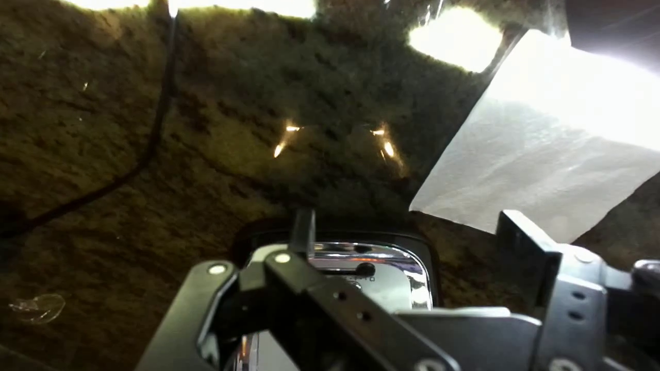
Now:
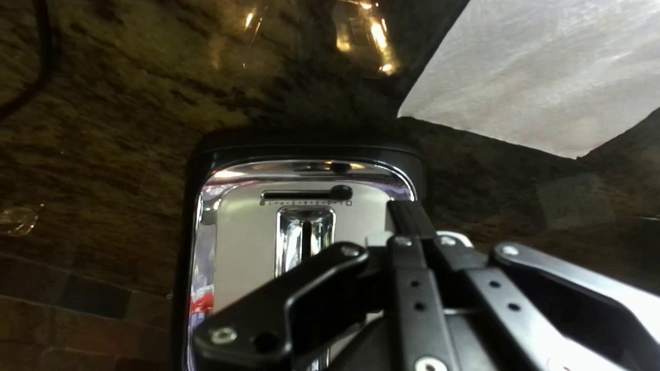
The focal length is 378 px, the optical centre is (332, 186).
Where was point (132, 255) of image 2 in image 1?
[138, 353]
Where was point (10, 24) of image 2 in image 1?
[125, 132]
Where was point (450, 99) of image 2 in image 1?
[450, 197]
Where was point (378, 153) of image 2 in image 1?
[393, 238]
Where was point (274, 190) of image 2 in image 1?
hidden
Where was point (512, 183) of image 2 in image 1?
[505, 276]
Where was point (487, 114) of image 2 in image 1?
[479, 211]
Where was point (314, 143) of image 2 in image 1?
[342, 229]
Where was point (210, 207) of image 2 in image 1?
hidden
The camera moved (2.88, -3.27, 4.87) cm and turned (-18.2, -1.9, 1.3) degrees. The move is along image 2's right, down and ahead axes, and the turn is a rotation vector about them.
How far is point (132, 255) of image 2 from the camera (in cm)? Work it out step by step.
In image 1: (138, 353)
Lens distortion: small
Without the rotation = (138, 353) rotated by (18.2, 1.9, -1.3) degrees = (171, 226)
Disparity in x = 171 - 132 = 39 px
Pixels from centre = 171 - 332 = -161 px
Depth = (focal length × move right - pixels from centre × move ahead) / disparity = (378 × 2.88 - (-161) × 4.87) / 39 = (1088.64 - (-784.07)) / 39 = 1872.71 / 39 = 48.0 cm
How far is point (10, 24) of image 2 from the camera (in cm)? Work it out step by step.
In image 1: (125, 132)
Lens distortion: small
Without the rotation = (125, 132) rotated by (18.2, 1.9, -1.3) degrees = (119, 7)
Disparity in x = 119 - 10 = 109 px
Pixels from centre = 119 - 332 = -213 px
Depth = (focal length × move right - pixels from centre × move ahead) / disparity = (378 × 2.88 - (-213) × 4.87) / 109 = (1088.64 - (-1037.31)) / 109 = 2125.95 / 109 = 19.5 cm
